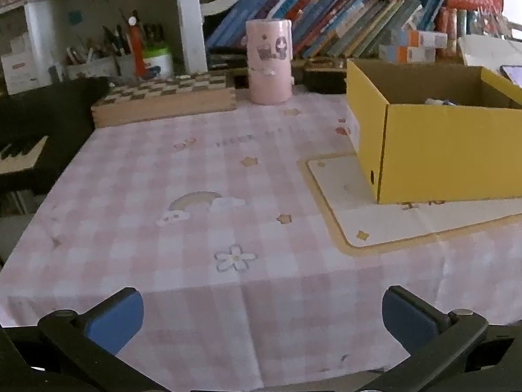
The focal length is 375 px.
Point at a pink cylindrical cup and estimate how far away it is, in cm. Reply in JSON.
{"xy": [269, 61], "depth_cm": 66.7}
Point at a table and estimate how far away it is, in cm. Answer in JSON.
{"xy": [183, 255], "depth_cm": 35.6}
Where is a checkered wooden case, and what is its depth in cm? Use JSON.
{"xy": [168, 98], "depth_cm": 67.0}
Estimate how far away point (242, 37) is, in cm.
84.1
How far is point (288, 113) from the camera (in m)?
0.66
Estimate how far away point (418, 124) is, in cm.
35.1
